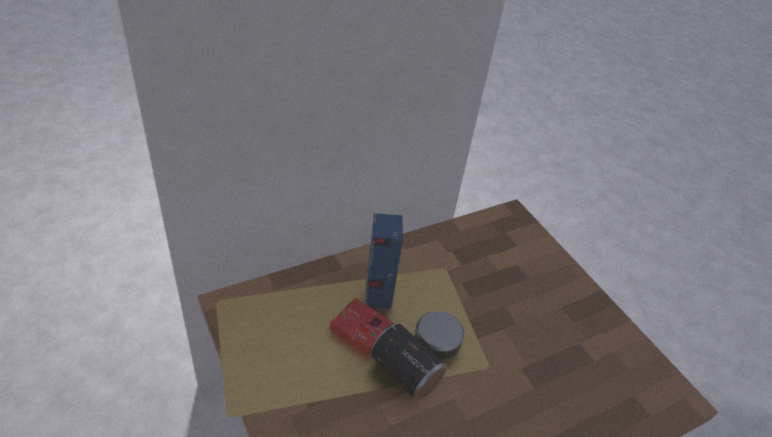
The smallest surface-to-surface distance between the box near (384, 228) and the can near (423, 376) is 7.3cm.
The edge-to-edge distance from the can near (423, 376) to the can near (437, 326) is 1.2cm.
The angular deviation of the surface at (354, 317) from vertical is 90 deg.
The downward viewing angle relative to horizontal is 43 deg.
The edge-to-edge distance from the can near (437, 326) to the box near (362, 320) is 4.0cm.
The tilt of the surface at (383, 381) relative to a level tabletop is 0 deg.
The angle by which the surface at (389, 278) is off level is 90 deg.
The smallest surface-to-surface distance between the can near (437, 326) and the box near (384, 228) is 6.2cm.
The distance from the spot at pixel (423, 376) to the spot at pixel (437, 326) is 13.2cm.
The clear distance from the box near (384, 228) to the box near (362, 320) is 0.9cm.
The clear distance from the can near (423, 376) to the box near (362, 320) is 1.0cm.
